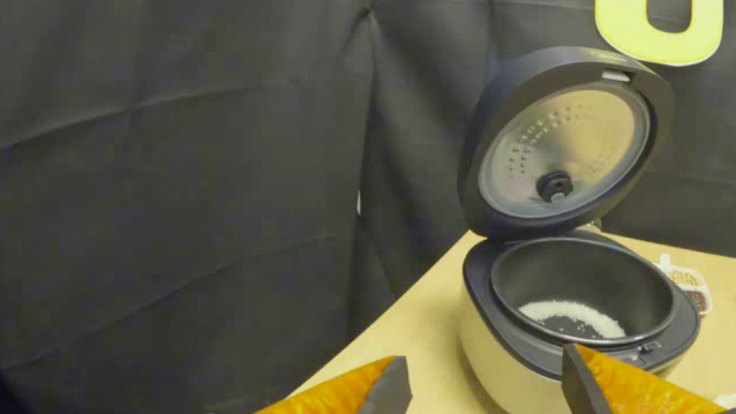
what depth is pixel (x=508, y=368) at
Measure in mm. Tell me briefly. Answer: The depth of pixel (x=508, y=368) is 291 mm.
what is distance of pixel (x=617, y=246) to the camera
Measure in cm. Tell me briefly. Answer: The depth of pixel (x=617, y=246) is 40.1 cm.
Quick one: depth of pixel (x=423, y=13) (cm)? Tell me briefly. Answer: From the viewpoint of this photo, pixel (x=423, y=13) is 79.8 cm away.
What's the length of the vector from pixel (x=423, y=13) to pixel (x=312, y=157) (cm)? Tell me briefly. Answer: The distance of pixel (x=423, y=13) from pixel (x=312, y=157) is about 48.8 cm.
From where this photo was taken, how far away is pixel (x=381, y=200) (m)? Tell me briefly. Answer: From where the picture was taken, pixel (x=381, y=200) is about 1.047 m away.
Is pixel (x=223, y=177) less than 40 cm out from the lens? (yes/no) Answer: no
